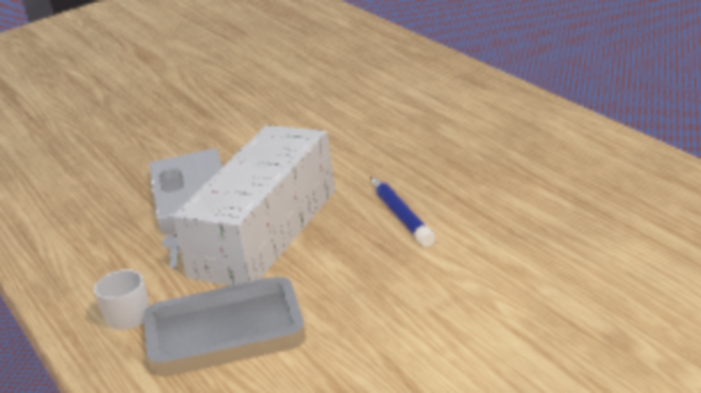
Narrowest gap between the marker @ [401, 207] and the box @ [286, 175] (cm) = 3.4cm
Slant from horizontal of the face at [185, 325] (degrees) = 2 degrees
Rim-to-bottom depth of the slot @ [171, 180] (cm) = 1.0cm
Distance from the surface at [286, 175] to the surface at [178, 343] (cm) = 17.7cm
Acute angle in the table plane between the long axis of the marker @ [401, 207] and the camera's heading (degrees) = 18 degrees
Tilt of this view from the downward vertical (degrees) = 60 degrees
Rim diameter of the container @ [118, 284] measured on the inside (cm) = 3.7cm
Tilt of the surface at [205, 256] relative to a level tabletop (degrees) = 90 degrees
